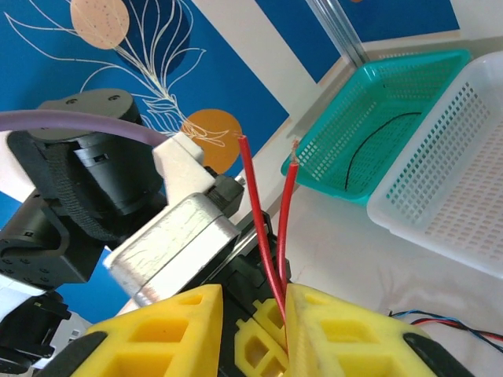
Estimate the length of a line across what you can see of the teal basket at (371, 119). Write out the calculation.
True size ≈ 34.8 cm
Opposite edges: (319, 191), (418, 54)
Size in pixels = √((418 − 319)² + (191 − 54)²) = 169 px
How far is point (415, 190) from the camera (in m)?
0.50
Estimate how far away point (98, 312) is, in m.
0.72
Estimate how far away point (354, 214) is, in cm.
62.6
